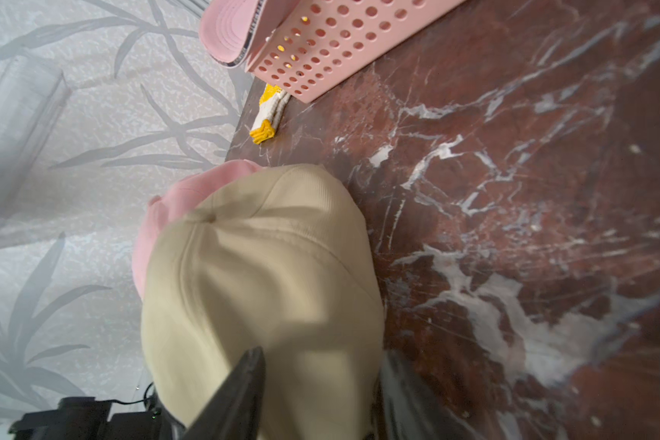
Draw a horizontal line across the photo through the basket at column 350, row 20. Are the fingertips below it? yes
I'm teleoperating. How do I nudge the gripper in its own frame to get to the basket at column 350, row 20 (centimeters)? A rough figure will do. right by 2, then up by 12, then forward by 18
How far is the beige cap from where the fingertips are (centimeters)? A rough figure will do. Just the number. 4
